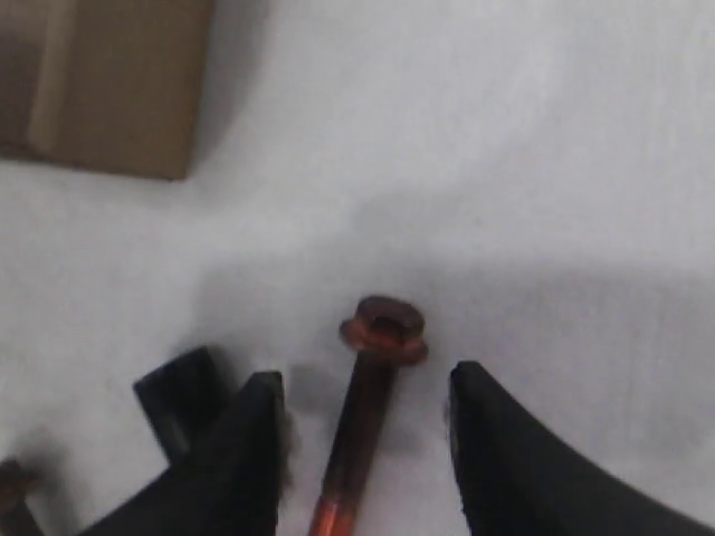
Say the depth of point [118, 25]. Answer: 10.0 cm
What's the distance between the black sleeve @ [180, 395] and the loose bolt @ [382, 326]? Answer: 4.8 cm
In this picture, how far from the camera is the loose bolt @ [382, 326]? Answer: 12.7 cm
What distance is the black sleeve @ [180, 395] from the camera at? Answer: 12.5 cm
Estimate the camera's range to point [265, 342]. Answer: 13.9 cm
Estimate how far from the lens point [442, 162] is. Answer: 13.4 cm
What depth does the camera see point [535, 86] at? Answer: 13.2 cm
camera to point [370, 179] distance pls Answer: 13.6 cm
